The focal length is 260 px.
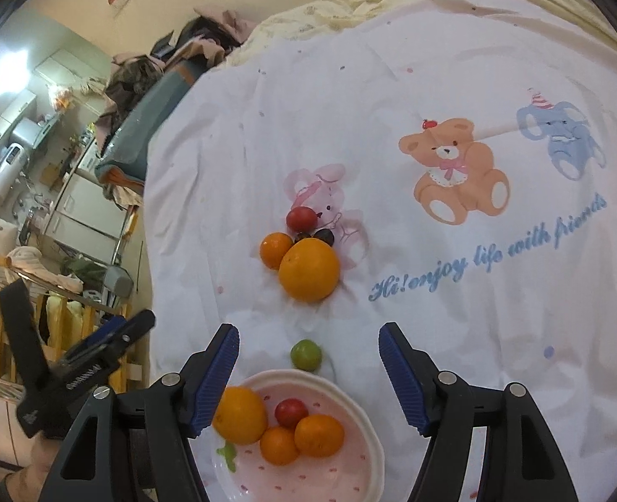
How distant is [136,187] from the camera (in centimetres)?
45.7

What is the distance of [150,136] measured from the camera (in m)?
0.471

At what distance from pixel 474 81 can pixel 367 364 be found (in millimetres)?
374

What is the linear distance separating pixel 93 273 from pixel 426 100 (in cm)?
250.8

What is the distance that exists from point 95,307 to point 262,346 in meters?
1.438

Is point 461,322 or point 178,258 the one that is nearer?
point 461,322

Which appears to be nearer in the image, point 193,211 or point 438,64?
point 438,64

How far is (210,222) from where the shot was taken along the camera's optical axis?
1.274 ft

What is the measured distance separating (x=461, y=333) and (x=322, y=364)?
132mm

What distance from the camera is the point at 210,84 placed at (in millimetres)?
545

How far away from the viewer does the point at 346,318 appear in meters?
0.242

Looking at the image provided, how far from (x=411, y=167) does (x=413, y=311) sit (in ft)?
0.496

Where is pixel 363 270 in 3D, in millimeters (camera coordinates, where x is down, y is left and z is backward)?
(19, -54, -251)

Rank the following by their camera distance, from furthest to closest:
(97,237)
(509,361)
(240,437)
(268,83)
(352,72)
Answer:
(97,237)
(268,83)
(352,72)
(240,437)
(509,361)

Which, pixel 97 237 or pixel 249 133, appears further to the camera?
pixel 97 237

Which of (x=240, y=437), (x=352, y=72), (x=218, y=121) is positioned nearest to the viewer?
(x=240, y=437)

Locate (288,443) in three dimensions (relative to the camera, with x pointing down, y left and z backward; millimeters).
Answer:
(175, 18, -188)

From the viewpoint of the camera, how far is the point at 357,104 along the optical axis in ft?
1.083

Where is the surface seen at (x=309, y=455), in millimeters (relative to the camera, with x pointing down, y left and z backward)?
(182, -1, -179)

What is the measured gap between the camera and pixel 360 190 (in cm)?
28.2

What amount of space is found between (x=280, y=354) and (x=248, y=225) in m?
0.174

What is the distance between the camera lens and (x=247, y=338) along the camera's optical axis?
28.5cm

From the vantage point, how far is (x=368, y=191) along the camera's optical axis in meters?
0.275
